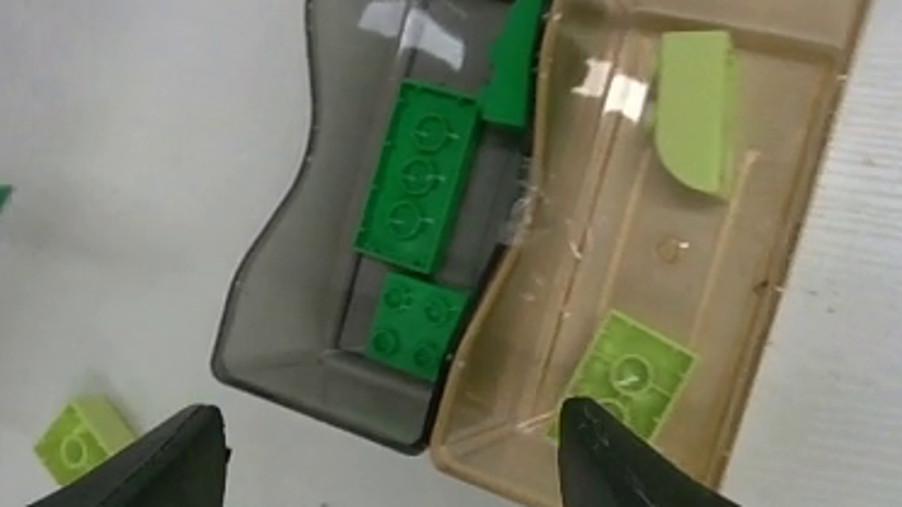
> Robot gripper question: is the dark green lego @ [415, 321] more than 9.5 cm from the fingertips in a straight line?
Options: No | Yes
Yes
> Taking the small lime square brick @ [88, 430] as the fixed target, in which direction, right or left, must the dark green lego @ [415, 321] travel within the frame?
Options: right | left
left
> Considering only the vertical axis of the image, is the dark green lego @ [415, 321] down or up from the small lime square brick @ [88, 430]?
Options: down | up
up
